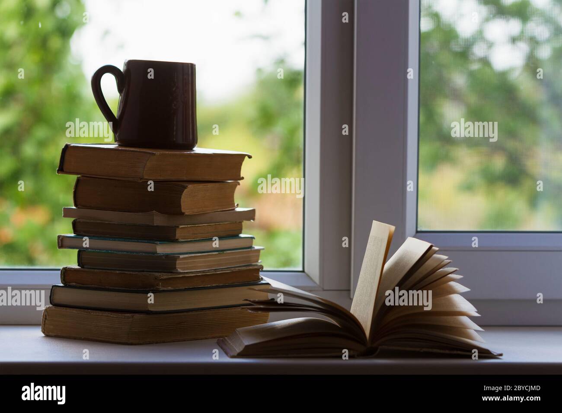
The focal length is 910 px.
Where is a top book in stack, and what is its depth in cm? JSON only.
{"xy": [151, 163], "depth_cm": 97.7}
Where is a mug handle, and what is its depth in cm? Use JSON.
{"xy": [100, 95], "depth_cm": 103.2}
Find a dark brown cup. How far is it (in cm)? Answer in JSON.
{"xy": [151, 104], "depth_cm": 102.5}
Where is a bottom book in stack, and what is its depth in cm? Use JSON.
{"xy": [152, 304], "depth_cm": 98.3}
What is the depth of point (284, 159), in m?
1.217
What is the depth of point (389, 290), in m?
0.957
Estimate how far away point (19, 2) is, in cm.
118.1
